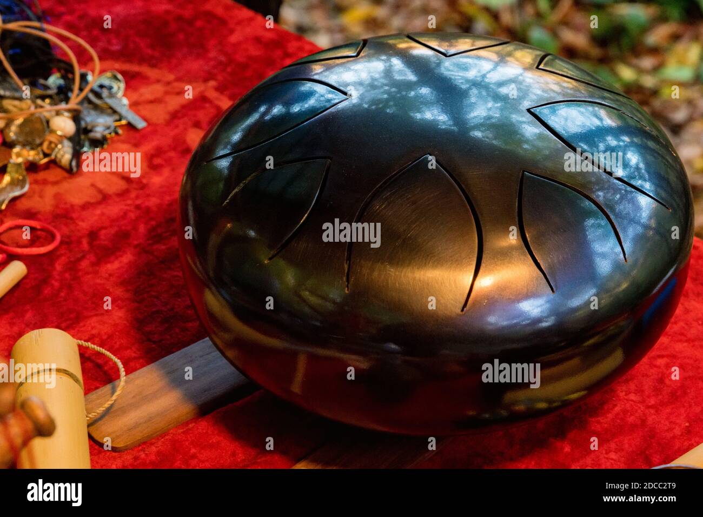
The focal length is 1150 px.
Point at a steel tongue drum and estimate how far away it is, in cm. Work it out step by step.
Location: (435, 233)
Edge pixels: (182, 233), (691, 230)
Size in the image = √((691 - 182)² + (233 - 230)²) = 509 px
Real size ≈ 29.4 cm
Distance = focal length × real size / size in the image = 1150 × 29.4 / 509 = 66.4 cm
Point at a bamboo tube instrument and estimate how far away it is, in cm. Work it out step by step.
Location: (57, 399)
Edge pixels: (44, 329), (62, 468)
Size in the image = √((62 - 44)² + (468 - 329)²) = 140 px
Real size ≈ 8.9 cm
Distance = focal length × real size / size in the image = 1150 × 8.9 / 140 = 73.1 cm
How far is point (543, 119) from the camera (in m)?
0.685
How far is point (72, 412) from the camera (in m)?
0.719
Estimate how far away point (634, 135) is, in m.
0.707
